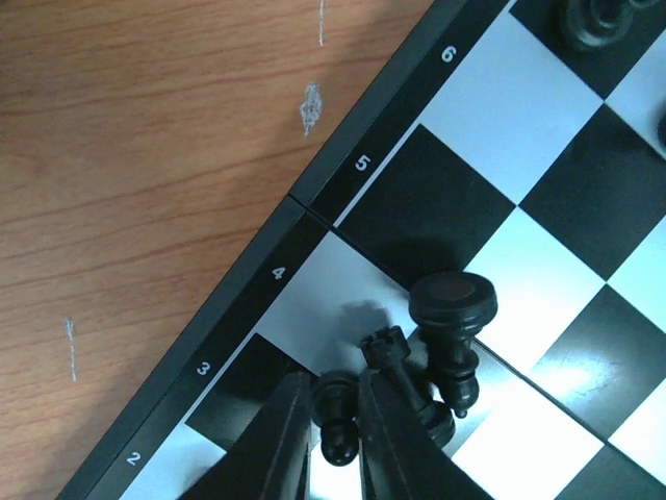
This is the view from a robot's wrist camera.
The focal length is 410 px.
what depth is the point at (491, 152) at
Measure in mm. Roughly is fine. Format: JSON
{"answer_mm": 97}
In this picture, how far from the camera is the point at (432, 139) in mm? Roughly is fine. Format: JSON
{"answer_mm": 96}
Please tell me the depth of the point at (342, 372) as seen from the camera. Measure in mm. Roughly is fine. Format: JSON
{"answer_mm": 103}
Distance, the point at (143, 63) to the point at (342, 372) in mm? Roughly is fine. Format: JSON
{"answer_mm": 96}
Would you say the point at (143, 63) lies more than 60 millimeters from where the camera is? Format: JSON
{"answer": true}
Distance between the point at (354, 144) and the point at (504, 255) please
Measure in mm. Roughly is fine. Format: JSON
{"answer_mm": 46}
camera to the point at (504, 255) distance pls
Measure in mm. Roughly is fine. Format: JSON
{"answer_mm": 101}
Quick one: depth of the point at (354, 144) in mm? Roughly is fine. Format: JSON
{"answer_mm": 96}
